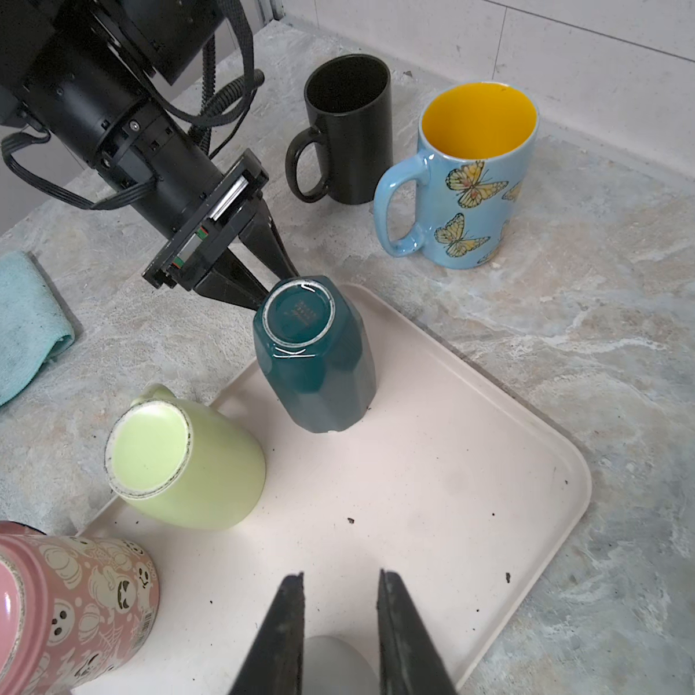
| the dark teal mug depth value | 25cm. |
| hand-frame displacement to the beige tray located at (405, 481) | Right 5cm / down 12cm / forward 18cm. |
